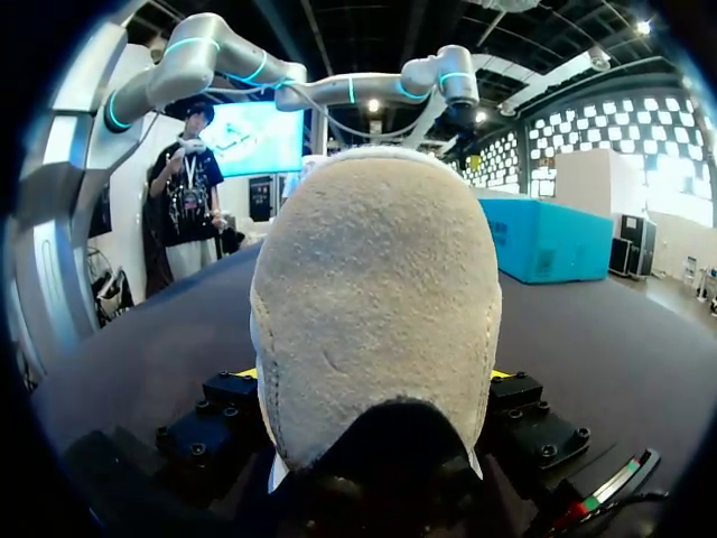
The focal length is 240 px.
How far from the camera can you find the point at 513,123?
4.85 meters

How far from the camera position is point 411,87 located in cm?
51.0

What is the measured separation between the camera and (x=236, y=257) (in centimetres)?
53.1

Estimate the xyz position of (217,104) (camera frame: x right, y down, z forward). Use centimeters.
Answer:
(-128.8, -140.8, 123.1)

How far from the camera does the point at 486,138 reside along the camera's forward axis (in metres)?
5.74

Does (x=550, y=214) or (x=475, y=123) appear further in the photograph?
(x=475, y=123)

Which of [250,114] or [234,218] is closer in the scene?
[250,114]

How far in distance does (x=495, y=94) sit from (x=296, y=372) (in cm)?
660.9

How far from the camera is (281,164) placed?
5.231 feet

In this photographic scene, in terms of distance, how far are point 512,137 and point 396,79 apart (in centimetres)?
688.1

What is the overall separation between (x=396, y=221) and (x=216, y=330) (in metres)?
0.23

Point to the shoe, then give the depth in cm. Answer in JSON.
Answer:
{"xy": [375, 336], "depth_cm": 4.9}

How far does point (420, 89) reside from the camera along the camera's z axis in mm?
505

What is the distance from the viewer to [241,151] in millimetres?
1456

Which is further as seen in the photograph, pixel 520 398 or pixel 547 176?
pixel 547 176

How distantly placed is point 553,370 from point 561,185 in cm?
623.7

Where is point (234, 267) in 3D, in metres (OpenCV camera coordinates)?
(-0.297, -0.018, 0.440)

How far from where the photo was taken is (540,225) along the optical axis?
309 millimetres
